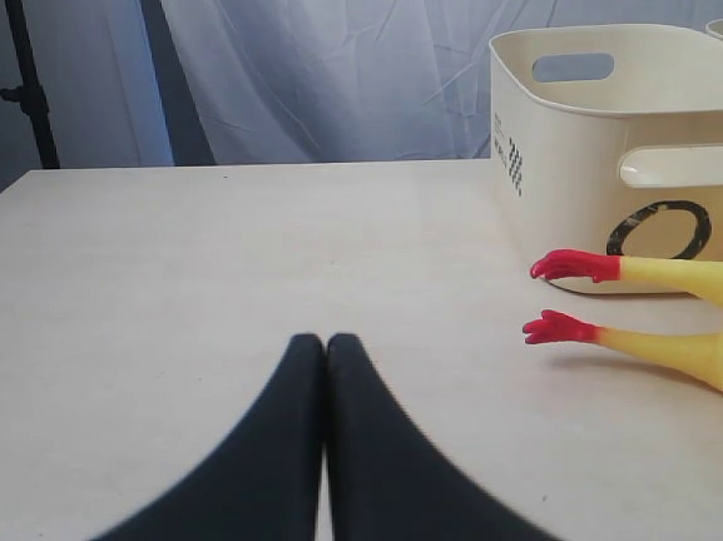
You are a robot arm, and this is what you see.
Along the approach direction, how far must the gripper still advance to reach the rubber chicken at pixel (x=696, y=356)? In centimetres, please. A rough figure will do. 20
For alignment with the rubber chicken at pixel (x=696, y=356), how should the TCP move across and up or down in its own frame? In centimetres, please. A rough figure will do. right: 21, down: 13
